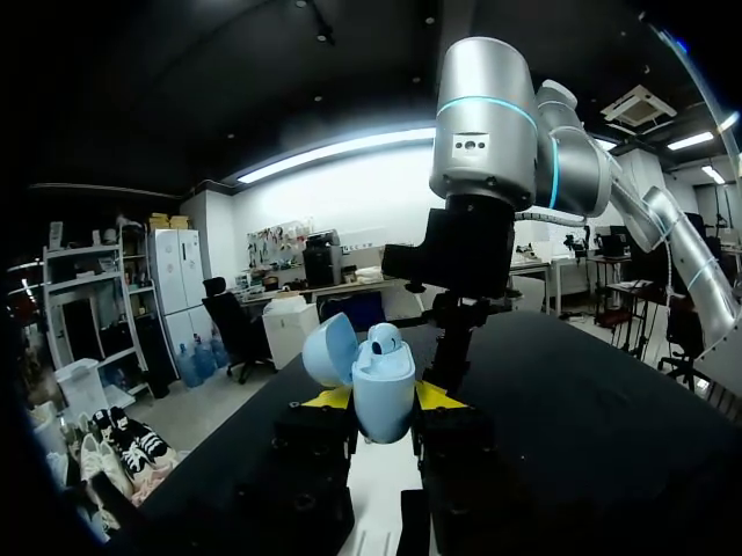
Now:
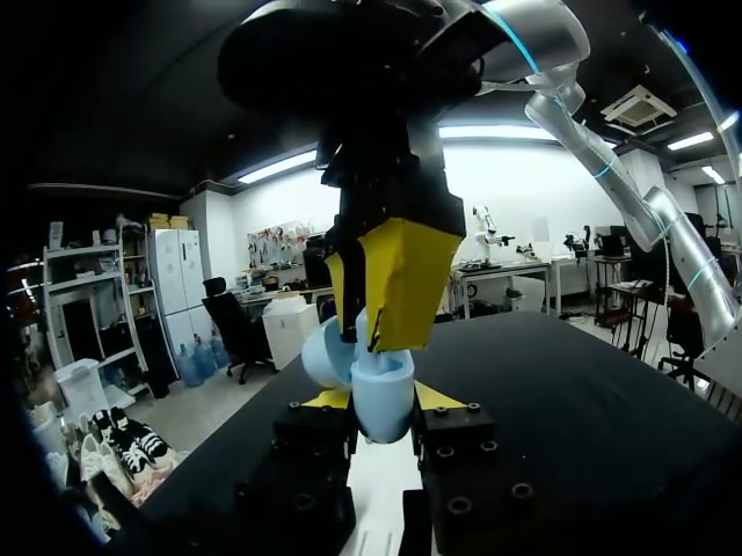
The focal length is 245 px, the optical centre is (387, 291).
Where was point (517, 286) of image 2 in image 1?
[517, 286]
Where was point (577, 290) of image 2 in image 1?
[577, 289]
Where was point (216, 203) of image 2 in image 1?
[216, 203]
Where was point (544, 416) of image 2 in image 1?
[543, 416]
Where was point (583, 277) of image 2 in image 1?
[583, 277]
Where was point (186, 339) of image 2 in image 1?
[185, 339]
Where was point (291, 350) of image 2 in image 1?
[291, 349]
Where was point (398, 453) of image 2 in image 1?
[398, 453]
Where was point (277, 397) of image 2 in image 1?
[277, 397]
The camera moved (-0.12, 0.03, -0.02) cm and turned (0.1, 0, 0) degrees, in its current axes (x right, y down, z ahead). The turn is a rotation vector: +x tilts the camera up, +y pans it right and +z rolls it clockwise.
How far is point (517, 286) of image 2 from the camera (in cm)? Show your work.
Match in image 1: (517, 286)
Lens distortion: too large to triangulate
Depth ≈ 286.8 cm
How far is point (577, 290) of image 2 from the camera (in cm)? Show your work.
Match in image 1: (577, 289)
Lens distortion: too large to triangulate
Depth ≈ 286.2 cm
